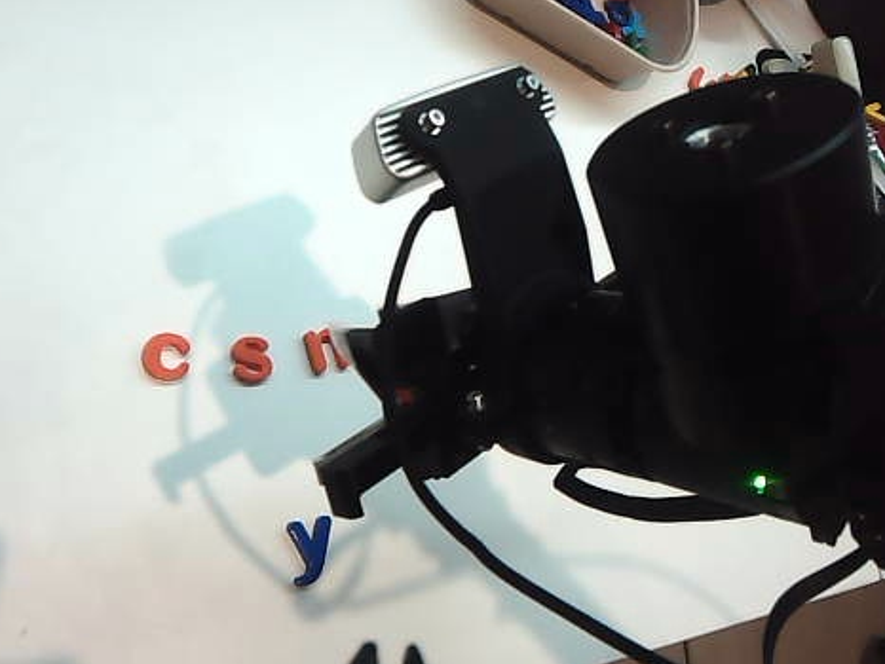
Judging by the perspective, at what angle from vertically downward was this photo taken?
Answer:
32 degrees
